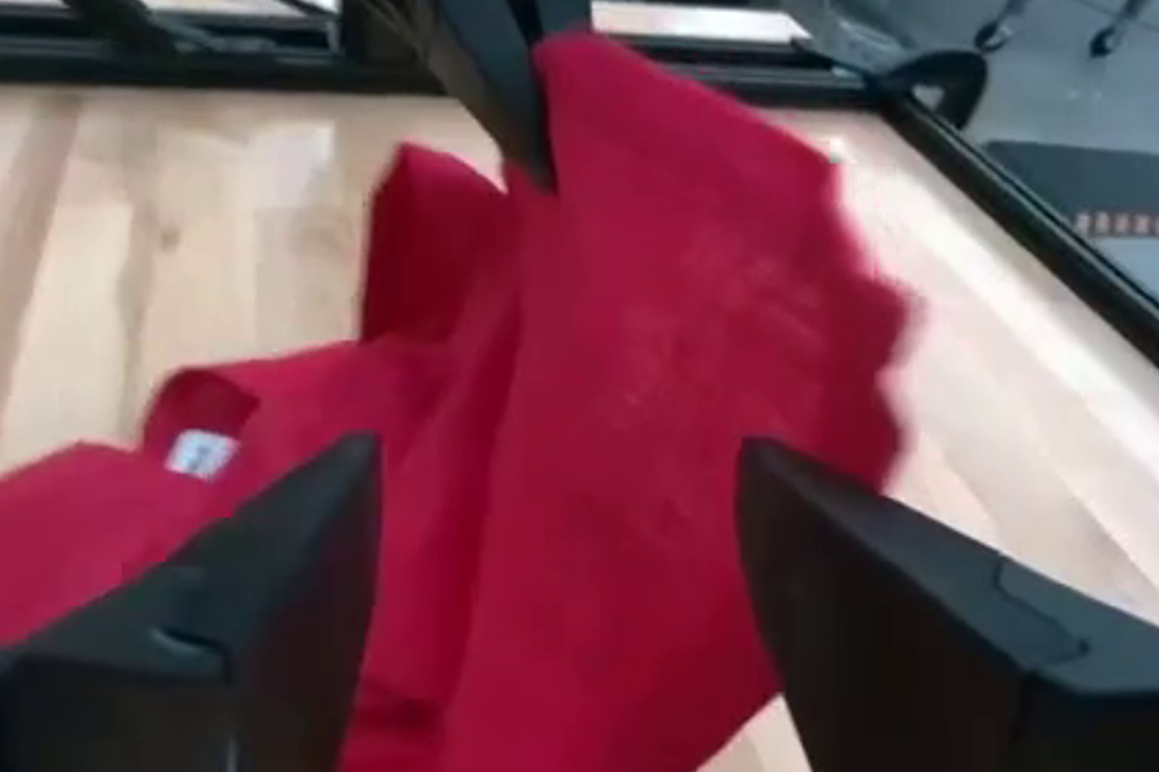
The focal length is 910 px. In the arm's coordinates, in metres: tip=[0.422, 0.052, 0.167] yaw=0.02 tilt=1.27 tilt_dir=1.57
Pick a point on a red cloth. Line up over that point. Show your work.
Red cloth: pixel (637, 319)
Going straight down, the gripper lands: below the image
Gap right in the image ≈ 0.011 m
Gap up in the image ≈ 0.025 m
Image right, in the arm's axes = (cos(yaw), sin(yaw)) = (cos(0.02), sin(0.02)) = (1.000, 0.020)
Image up, in the arm's axes = (-sin(yaw), cos(yaw)) = (-0.020, 1.000)
Move = gap right · image right + gap up · image up = 0.011 · (1.000, 0.020) + 0.025 · (-0.020, 1.000) = (0.010, 0.025) m
Goal = tip + move = (0.422, 0.052) + (0.010, 0.025) = (0.432, 0.077) m
Distance to move = √(0.010² + 0.025²) = 0.027 m
Already lined up (within 0.02 m)? 0.027 ≥ 0.02, so no
